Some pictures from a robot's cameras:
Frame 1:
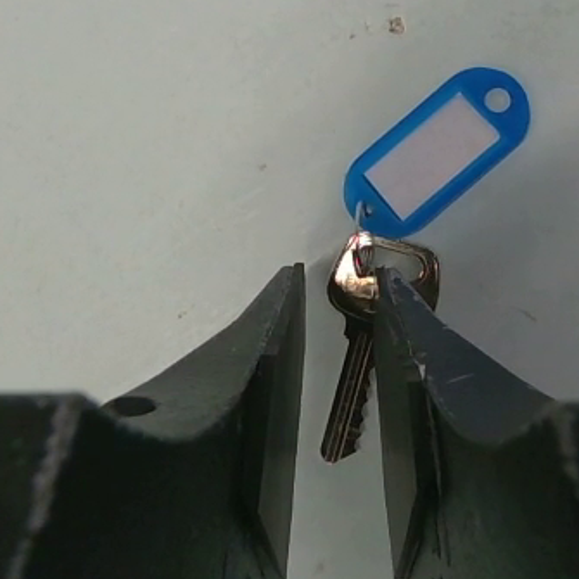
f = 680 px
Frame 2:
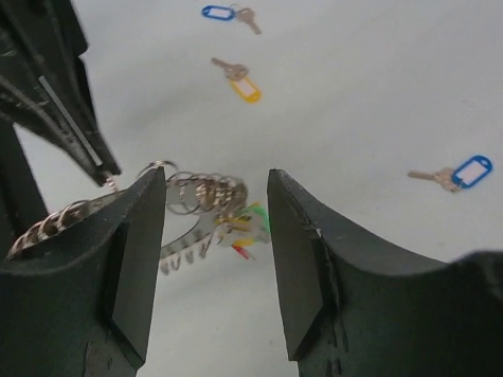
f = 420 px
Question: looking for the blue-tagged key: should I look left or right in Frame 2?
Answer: Right

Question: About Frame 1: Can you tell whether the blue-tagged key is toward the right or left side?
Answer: Right

